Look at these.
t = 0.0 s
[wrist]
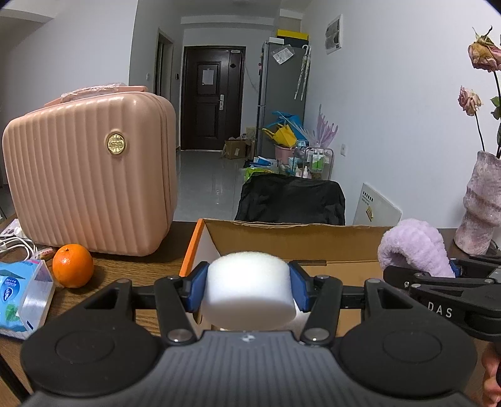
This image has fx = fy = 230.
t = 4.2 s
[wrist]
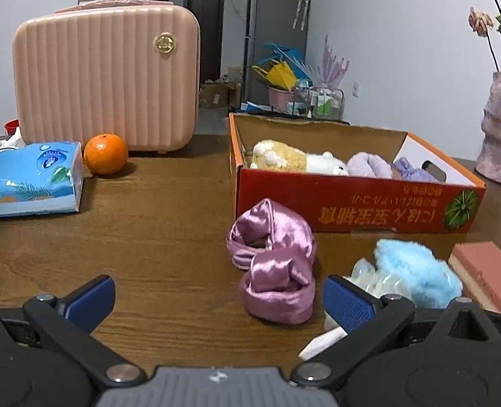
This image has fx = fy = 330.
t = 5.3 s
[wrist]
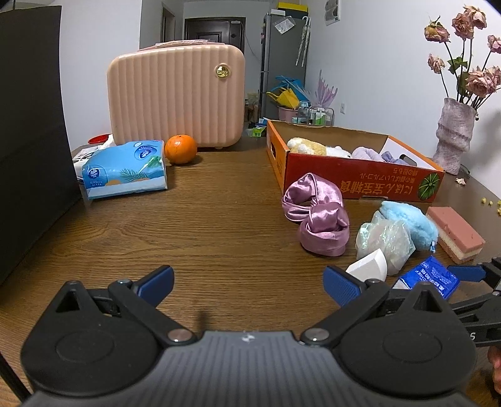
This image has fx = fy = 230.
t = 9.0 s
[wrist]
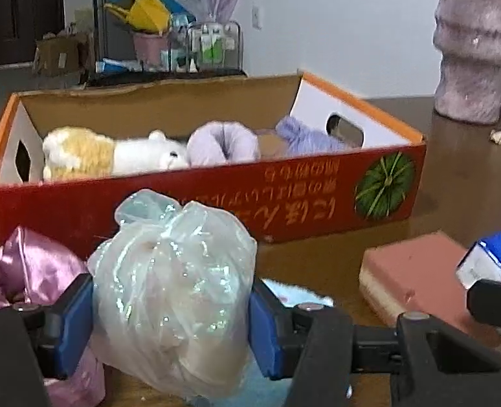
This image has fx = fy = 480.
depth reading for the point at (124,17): 254.6 centimetres
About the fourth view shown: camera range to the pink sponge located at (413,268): 28.1 centimetres
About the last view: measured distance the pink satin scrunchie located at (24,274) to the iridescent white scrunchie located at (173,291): 13.6 centimetres
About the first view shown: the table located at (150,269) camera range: 30.7 centimetres
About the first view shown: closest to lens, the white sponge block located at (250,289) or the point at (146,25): the white sponge block located at (250,289)
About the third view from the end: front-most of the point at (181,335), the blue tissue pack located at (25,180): the point at (181,335)
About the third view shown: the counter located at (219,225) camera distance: 28.1 centimetres
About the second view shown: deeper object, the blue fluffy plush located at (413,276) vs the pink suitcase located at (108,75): the pink suitcase
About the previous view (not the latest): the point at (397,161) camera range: 39.7 centimetres
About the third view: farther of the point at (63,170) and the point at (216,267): the point at (63,170)
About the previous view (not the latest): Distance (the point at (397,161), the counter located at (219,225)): 37.3 centimetres
